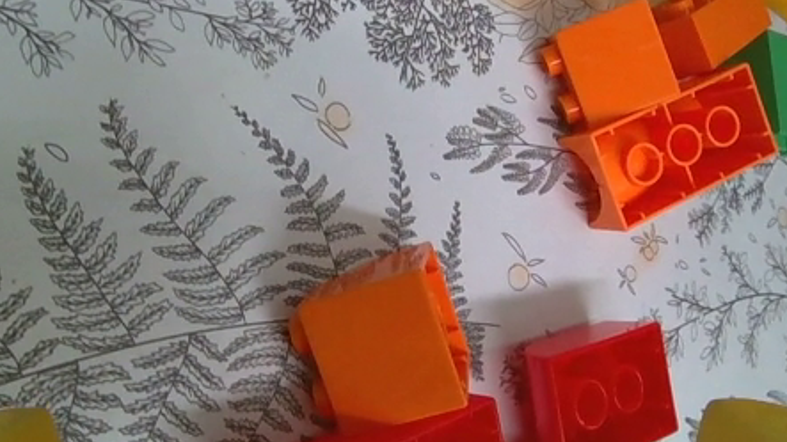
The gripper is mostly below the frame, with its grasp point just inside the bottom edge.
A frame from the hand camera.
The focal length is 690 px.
[INFO] end effector lateral offset to the orange cube located at (610, 57) (centimeters; use signs: + is right): 7
[INFO] jaw tips to the orange block located at (381, 331) forward along the gripper's pointing direction (centimeters): 5
[INFO] remaining stroke from the fingertips to the orange cube located at (610, 57) (centimeters): 13
